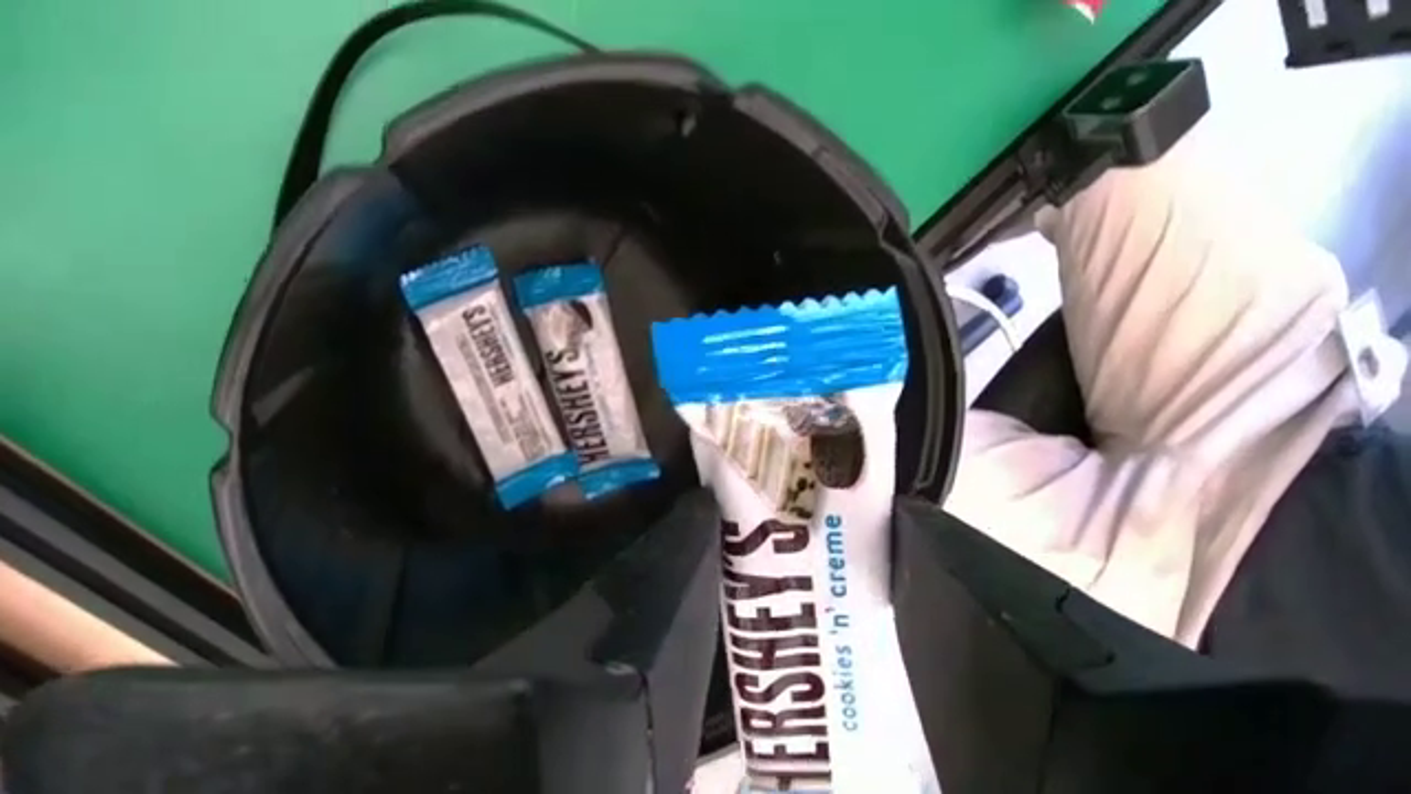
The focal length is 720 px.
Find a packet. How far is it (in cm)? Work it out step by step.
Pixel: (453, 294)
Endpoints: (454, 392), (528, 362)
Apparent size = sqrt((528 - 454)^2 + (392 - 362)^2) = 80 px
Real size ≈ 2.8 cm
Depth = focal length * real size / apparent size = 720 * 2.8 / 80 = 25.2 cm
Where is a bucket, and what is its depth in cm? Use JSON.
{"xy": [640, 195], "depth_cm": 24.1}
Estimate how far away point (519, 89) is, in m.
0.127
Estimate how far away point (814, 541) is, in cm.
9.6
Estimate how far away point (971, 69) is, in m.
0.327
